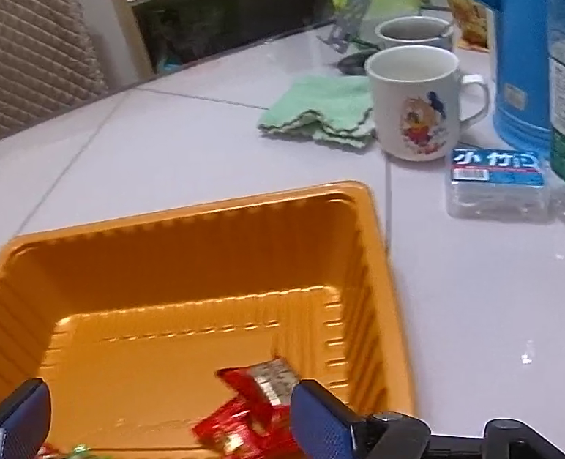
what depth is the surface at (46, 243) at 379 millimetres
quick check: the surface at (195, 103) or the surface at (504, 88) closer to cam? the surface at (504, 88)
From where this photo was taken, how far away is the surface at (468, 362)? 320 millimetres
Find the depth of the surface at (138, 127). 663 millimetres
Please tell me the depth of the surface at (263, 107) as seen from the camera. 636 millimetres
